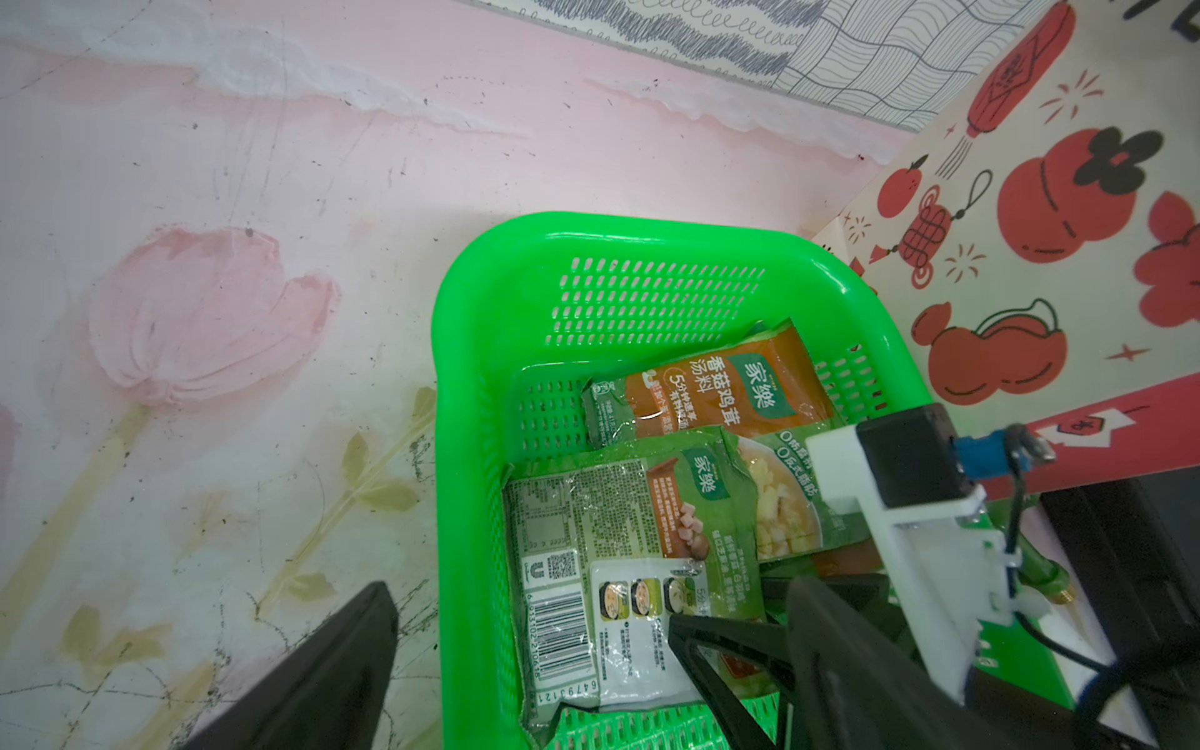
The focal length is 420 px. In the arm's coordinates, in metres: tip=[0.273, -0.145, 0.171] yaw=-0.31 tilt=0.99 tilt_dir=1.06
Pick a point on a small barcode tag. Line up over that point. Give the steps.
Small barcode tag: at (560, 644)
Where the gripper would land: (513, 605)
Offset right in the picture ≈ 0.025 m
Offset up in the picture ≈ -0.015 m
Picture right, in the arm's axes = (cos(yaw), sin(yaw)) = (cos(-0.31), sin(-0.31)) = (0.952, -0.305)
Picture up, in the arm's axes = (-sin(yaw), cos(yaw)) = (0.305, 0.952)
Move = offset right × picture right + offset up × picture up = 0.025 × (0.952, -0.305) + (-0.015) × (0.305, 0.952) = (0.019, -0.022) m
Target = tip + move = (0.273, -0.145) + (0.019, -0.022) = (0.292, -0.167) m
Length of the move = √(0.019² + (-0.022)²) = 0.029 m
Lined up before the move (within 0.02 m)? 0.029 ≥ 0.02, so no
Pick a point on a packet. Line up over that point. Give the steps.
Packet: at (630, 522)
Where the gripper would land: (513, 605)
Offset right in the picture ≈ 0.059 m
Offset up in the picture ≈ 0.038 m
Picture right, in the arm's axes = (cos(yaw), sin(yaw)) = (cos(-0.31), sin(-0.31)) = (0.952, -0.305)
Picture up, in the arm's axes = (-sin(yaw), cos(yaw)) = (0.305, 0.952)
Move = offset right × picture right + offset up × picture up = 0.059 × (0.952, -0.305) + 0.038 × (0.305, 0.952) = (0.068, 0.018) m
Target = tip + move = (0.273, -0.145) + (0.068, 0.018) = (0.341, -0.127) m
Length of the move = √(0.068² + 0.018²) = 0.070 m
Lined up before the move (within 0.02 m)? 0.070 ≥ 0.02, so no
